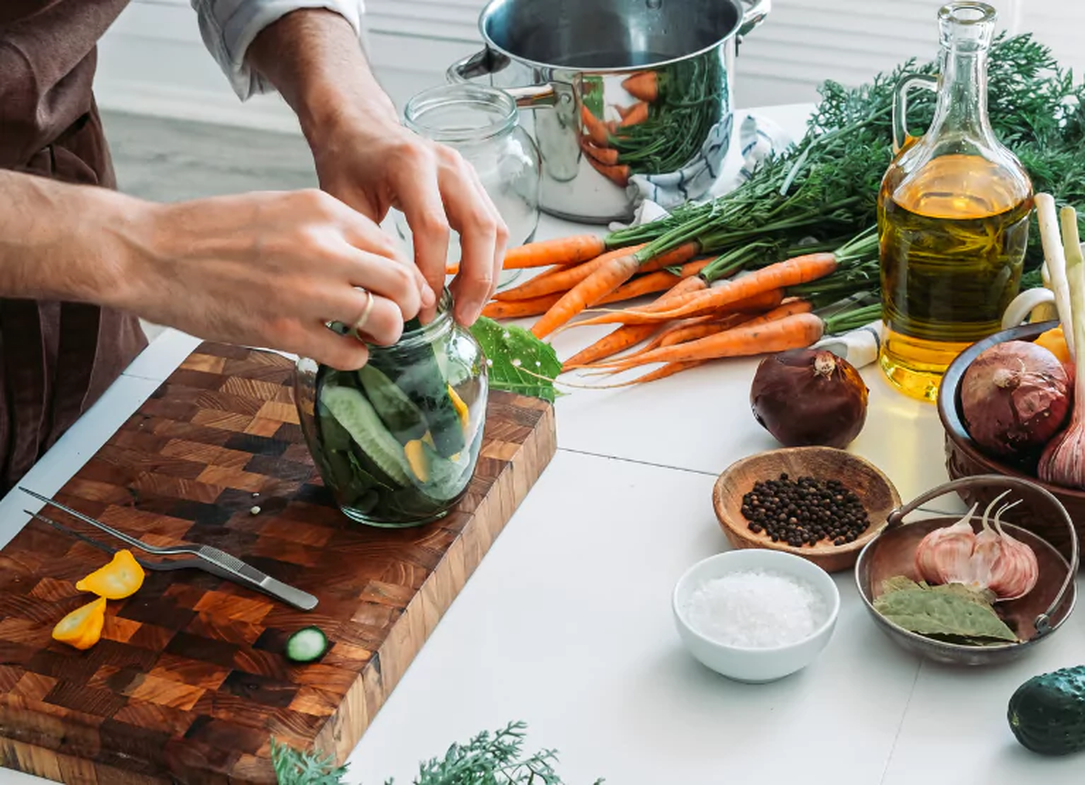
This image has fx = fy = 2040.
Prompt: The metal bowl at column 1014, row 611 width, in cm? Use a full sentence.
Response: The estimated width of the metal bowl at column 1014, row 611 is 12.5 cm.

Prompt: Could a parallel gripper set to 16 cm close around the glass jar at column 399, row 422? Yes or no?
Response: yes

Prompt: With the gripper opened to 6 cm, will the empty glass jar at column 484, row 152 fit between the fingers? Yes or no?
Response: no

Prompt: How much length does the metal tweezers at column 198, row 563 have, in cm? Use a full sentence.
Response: The real-world length of the metal tweezers at column 198, row 563 comes to approximately 18.3 cm.

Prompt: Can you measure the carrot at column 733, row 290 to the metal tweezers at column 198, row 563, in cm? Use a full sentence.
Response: In the real scene, the carrot at column 733, row 290 and the metal tweezers at column 198, row 563 are separated by 44.1 cm, point to point.

